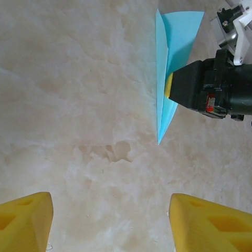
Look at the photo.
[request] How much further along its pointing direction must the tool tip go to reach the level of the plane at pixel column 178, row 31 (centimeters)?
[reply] 28 cm
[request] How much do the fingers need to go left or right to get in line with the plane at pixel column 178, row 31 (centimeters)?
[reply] right: 10 cm
